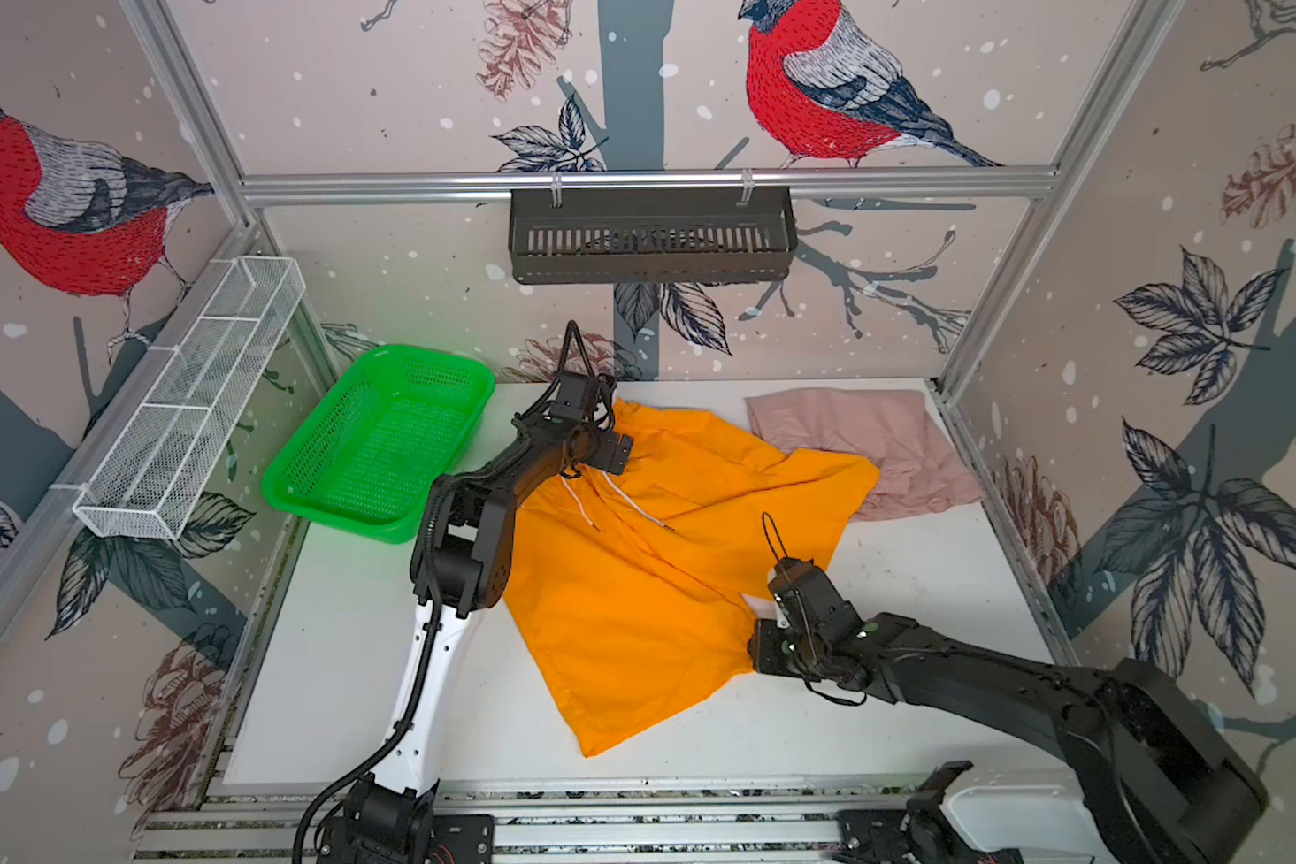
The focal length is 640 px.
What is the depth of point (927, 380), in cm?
125.6
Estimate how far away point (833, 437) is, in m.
1.107
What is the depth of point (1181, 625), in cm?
75.2
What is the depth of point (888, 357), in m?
1.221
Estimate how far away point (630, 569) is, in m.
0.954
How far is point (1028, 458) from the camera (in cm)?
103.1
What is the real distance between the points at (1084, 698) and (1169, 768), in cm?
6.8
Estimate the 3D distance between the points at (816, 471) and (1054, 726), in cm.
57.9
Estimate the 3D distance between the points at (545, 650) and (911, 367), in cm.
85.8
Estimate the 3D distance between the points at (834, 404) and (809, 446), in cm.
11.9
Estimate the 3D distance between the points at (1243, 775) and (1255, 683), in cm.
33.1
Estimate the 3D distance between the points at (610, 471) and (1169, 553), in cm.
72.6
